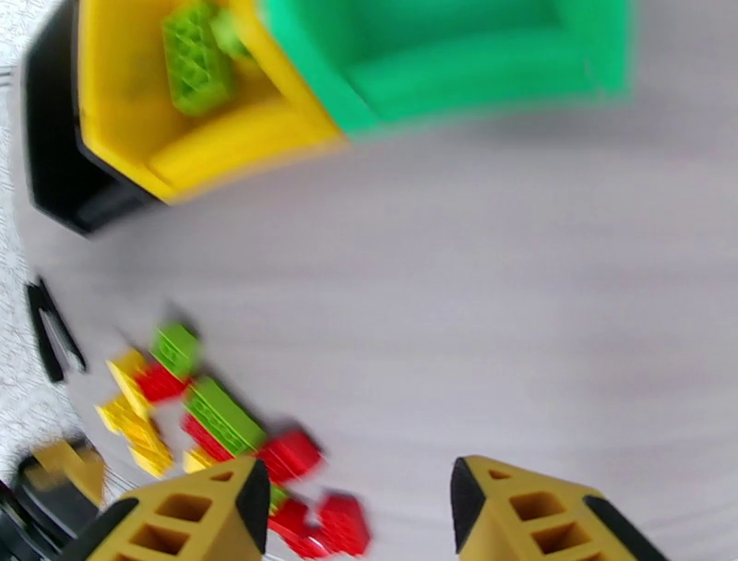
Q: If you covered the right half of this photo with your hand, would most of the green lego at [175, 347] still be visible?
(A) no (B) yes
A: (B)
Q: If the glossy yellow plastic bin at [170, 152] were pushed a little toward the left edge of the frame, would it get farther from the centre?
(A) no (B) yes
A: (B)
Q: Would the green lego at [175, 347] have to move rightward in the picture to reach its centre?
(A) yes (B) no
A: (A)
